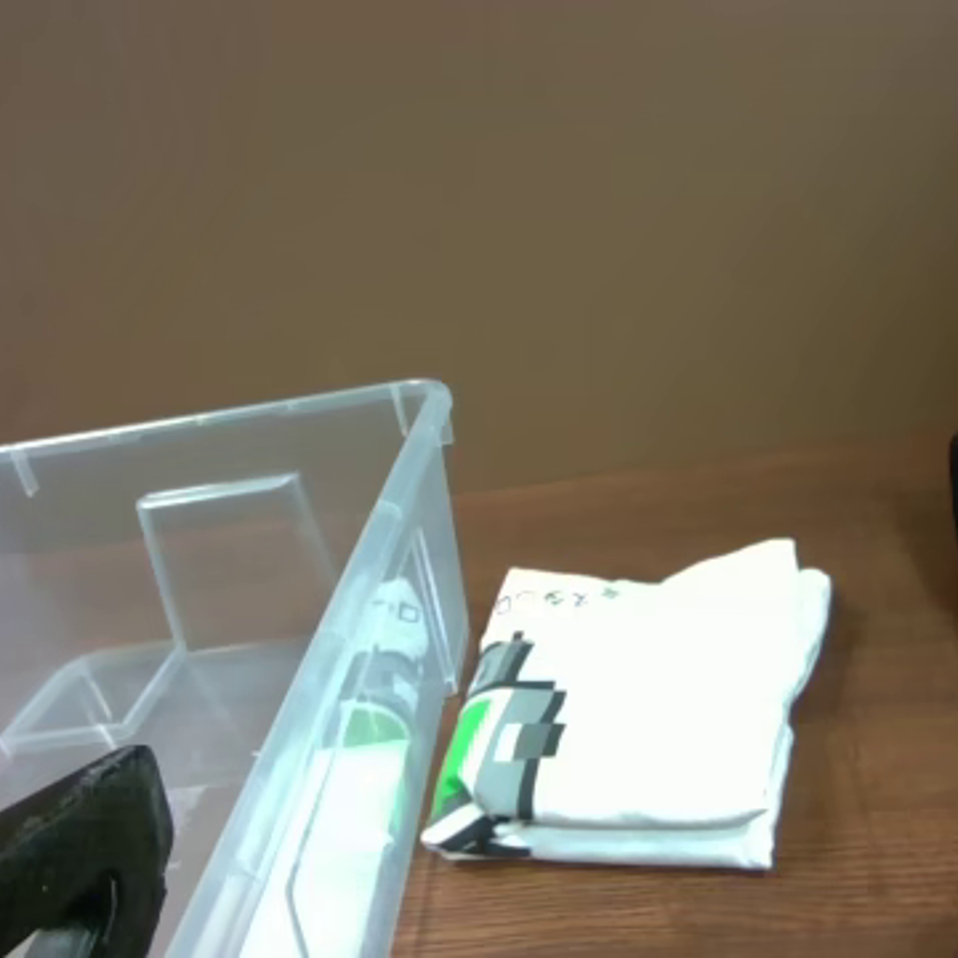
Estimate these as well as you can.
Depth of the garment at (616,767) from the viewer? Use meters. Roughly is fine.
0.32
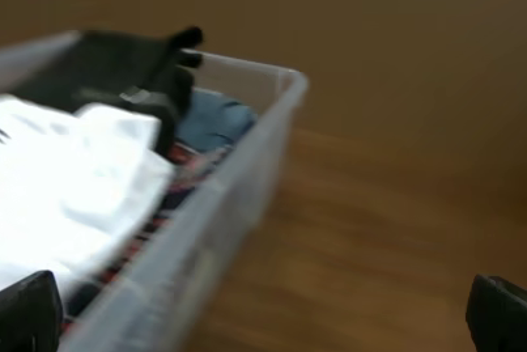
Depth of the white garment at (24,187) from the viewer? Use meters. Roughly is fine.
0.23
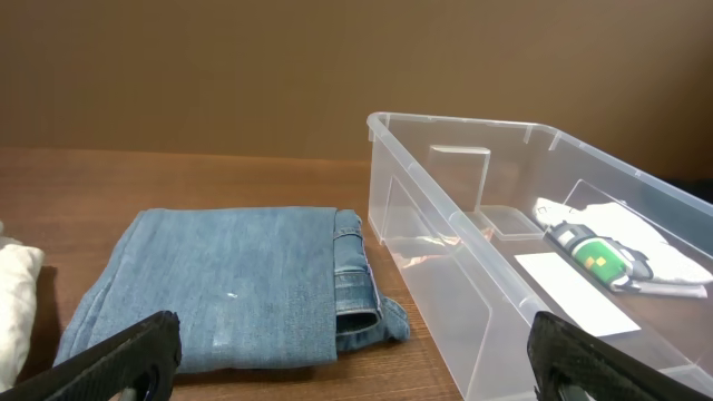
Depth of the container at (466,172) from the viewer? Use meters. Roughly is fine.
0.49
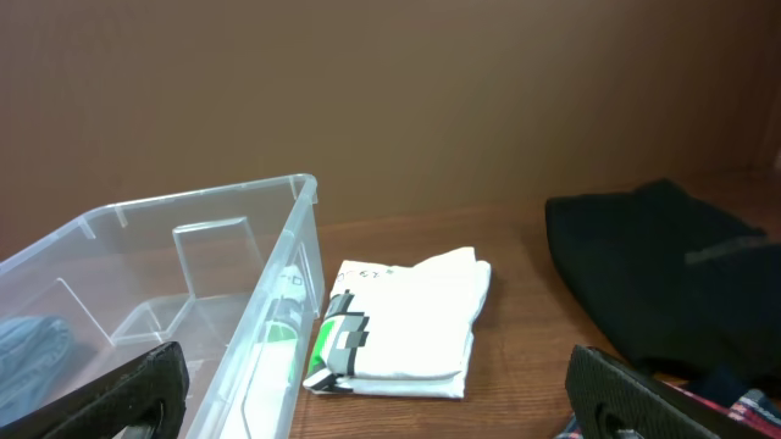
Depth of the garment at (394,342) from the viewer? Use meters. Roughly is fine.
0.33
